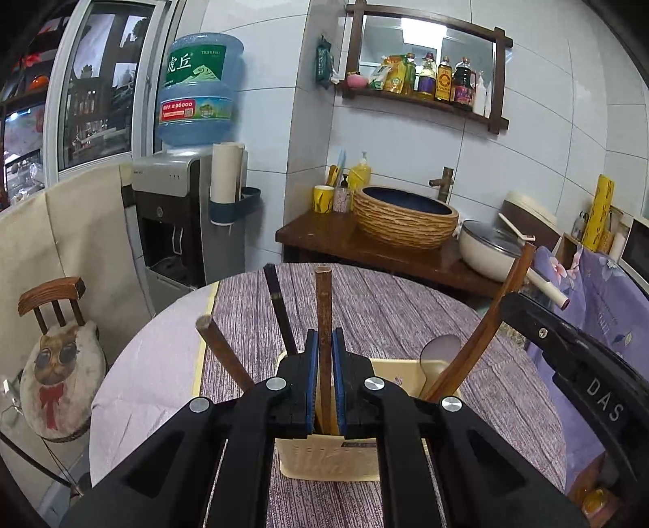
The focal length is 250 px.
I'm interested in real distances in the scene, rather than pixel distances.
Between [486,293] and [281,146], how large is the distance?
0.794m

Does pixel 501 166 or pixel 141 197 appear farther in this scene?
pixel 501 166

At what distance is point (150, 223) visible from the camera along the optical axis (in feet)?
2.283

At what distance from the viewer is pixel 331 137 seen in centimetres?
101.1

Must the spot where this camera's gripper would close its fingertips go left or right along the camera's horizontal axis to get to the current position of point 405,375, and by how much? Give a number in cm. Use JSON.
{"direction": "right", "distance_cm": 6.8}

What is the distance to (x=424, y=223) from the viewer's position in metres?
0.668

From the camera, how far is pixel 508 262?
0.578 metres

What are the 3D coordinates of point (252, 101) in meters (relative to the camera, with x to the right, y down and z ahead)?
(-0.243, -0.569, 0.662)

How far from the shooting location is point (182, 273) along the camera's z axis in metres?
0.777

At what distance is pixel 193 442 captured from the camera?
4.9cm

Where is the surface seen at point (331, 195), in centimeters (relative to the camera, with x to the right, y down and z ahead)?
(2.6, -31.6, 99.2)

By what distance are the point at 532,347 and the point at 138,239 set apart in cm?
139.8

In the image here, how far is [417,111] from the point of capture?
845 mm

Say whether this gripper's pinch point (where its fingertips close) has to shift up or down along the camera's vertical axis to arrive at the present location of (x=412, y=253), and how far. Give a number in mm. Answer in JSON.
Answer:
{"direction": "up", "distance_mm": 95}

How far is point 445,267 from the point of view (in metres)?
0.694

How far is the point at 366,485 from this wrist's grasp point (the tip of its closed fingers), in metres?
0.218

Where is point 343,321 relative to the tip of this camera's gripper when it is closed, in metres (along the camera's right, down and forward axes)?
(0.034, 0.054, 0.315)

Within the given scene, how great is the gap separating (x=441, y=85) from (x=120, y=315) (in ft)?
5.002

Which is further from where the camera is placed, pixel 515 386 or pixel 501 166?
pixel 501 166

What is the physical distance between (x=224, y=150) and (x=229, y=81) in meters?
0.267

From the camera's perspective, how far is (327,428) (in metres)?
0.143

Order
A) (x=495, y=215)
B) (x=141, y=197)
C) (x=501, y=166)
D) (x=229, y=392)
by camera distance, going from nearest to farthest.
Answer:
(x=229, y=392)
(x=141, y=197)
(x=501, y=166)
(x=495, y=215)

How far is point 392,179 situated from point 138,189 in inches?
39.49

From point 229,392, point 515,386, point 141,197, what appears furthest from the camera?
point 141,197

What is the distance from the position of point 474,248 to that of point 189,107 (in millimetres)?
929

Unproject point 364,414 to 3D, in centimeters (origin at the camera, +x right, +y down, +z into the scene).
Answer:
(1.2, 4.3, 6.6)

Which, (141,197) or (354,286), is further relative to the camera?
(141,197)
